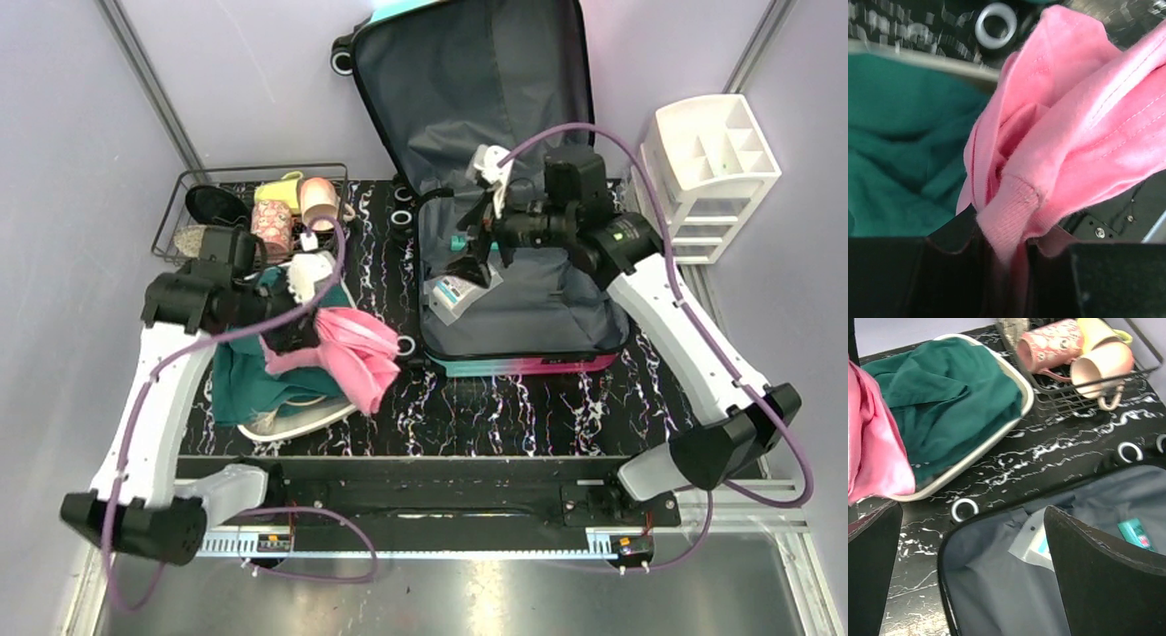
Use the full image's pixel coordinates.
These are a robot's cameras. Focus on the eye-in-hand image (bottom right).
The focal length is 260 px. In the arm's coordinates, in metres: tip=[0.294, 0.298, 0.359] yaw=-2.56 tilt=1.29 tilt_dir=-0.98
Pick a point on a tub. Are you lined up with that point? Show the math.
Tub: pixel (1026, 401)
Spot straight below the gripper: (978, 569)
Offset right in the picture: about 0.096 m
Offset up in the picture: about 0.299 m
Picture right, in the arm's axes = (cos(yaw), sin(yaw)) = (cos(-2.56), sin(-2.56)) = (-0.836, -0.549)
Picture up, in the arm's axes = (-sin(yaw), cos(yaw)) = (0.549, -0.836)
Move = offset right * picture right + offset up * picture up = 0.096 * (-0.836, -0.549) + 0.299 * (0.549, -0.836) = (0.084, -0.303) m
Goal = tip + move = (0.294, 0.298) + (0.084, -0.303) = (0.378, -0.005) m
Distance to move = sqrt(0.084^2 + (-0.303)^2) = 0.314 m
Lined up (within 0.02 m)? 0.314 >= 0.02, so no
